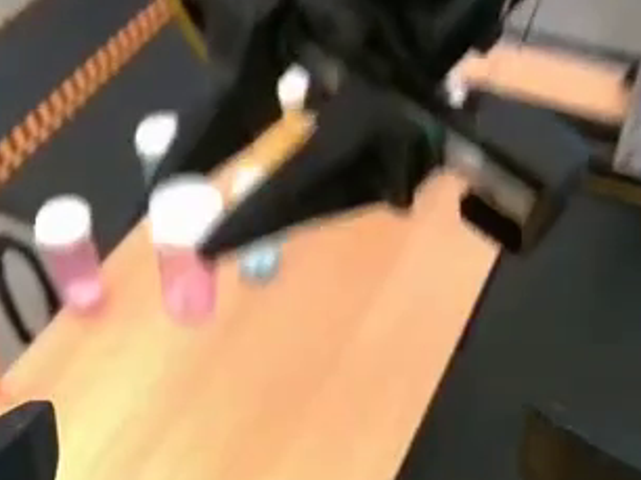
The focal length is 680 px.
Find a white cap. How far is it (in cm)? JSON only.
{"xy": [185, 200], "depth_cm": 23.1}
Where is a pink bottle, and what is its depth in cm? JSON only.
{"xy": [63, 225], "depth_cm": 32.7}
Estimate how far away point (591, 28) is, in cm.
198.1
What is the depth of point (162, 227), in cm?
22.6
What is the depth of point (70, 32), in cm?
232.4
